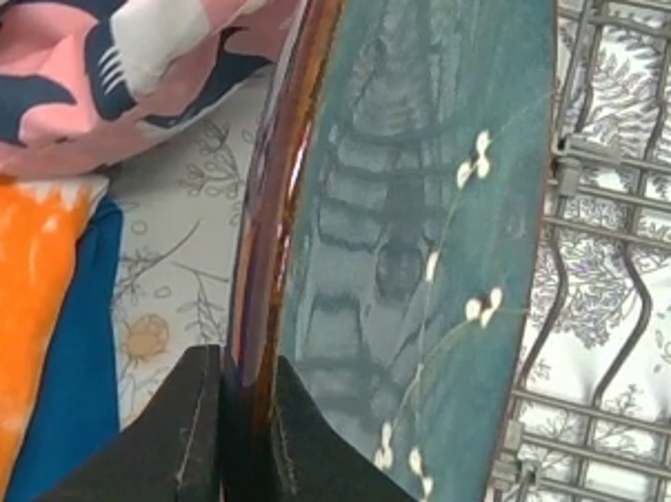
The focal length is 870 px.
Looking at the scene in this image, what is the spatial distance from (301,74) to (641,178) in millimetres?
274

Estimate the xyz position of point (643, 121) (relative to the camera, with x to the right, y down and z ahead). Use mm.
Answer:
(124, -53, 369)

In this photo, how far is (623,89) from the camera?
371mm

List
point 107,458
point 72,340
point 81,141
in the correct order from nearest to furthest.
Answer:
point 107,458, point 81,141, point 72,340

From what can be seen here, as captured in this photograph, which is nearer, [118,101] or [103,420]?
[118,101]

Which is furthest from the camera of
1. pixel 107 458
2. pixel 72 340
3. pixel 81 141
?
pixel 72 340

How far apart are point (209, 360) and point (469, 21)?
4.01 inches

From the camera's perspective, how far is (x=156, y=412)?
0.365 feet

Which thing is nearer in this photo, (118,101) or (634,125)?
(118,101)

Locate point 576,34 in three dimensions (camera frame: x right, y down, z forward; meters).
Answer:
(0.100, -0.090, 0.376)

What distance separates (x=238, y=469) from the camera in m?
0.116

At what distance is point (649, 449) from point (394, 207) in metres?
0.209

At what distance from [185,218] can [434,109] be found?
7.73 inches

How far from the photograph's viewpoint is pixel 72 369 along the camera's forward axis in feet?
1.100

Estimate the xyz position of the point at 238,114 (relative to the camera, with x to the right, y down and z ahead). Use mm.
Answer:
(-42, -59, 377)

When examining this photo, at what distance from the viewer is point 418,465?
0.779 feet

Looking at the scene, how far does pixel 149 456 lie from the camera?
95 millimetres

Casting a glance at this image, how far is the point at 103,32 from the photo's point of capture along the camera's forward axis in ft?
0.798

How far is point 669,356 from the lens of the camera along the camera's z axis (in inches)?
13.81

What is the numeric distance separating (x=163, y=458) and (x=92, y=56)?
183mm

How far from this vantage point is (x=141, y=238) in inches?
14.47

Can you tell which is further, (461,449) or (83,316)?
(83,316)

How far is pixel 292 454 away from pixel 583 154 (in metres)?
0.285
